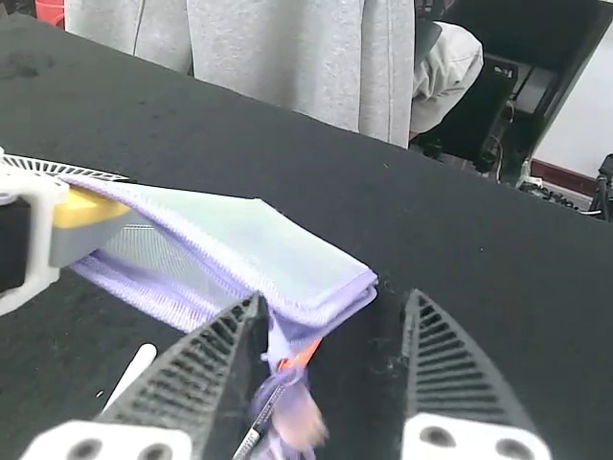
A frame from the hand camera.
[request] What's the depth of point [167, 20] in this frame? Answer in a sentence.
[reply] Relative to the camera, point [167, 20] sits at a depth of 61.4 cm.
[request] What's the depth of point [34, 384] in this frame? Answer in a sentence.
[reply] Relative to the camera, point [34, 384] sits at a depth of 26.1 cm.
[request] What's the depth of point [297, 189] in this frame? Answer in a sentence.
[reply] Relative to the camera, point [297, 189] sits at a depth of 38.9 cm.
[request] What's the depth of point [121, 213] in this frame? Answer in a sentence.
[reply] Relative to the camera, point [121, 213] sits at a depth of 19.2 cm.
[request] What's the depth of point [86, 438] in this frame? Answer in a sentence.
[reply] Relative to the camera, point [86, 438] sits at a depth of 7.3 cm.
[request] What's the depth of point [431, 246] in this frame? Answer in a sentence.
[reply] Relative to the camera, point [431, 246] sits at a depth of 35.8 cm.
